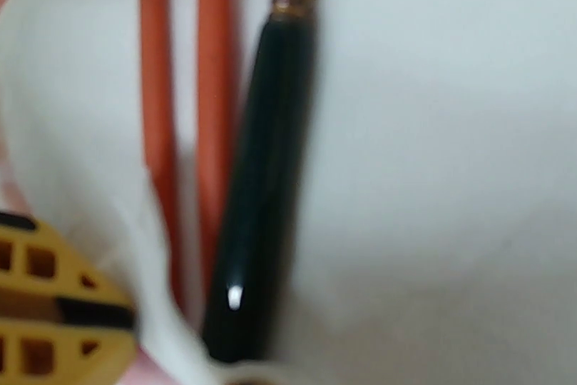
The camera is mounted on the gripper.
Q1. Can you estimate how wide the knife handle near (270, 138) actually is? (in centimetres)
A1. Close to 1.2 cm.

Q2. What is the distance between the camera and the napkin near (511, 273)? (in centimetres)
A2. 6.6 cm, roughly.

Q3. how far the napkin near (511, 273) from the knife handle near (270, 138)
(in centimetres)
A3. About 4.8 cm.

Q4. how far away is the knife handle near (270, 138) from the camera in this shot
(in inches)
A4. The knife handle near (270, 138) sits about 3.3 in away.

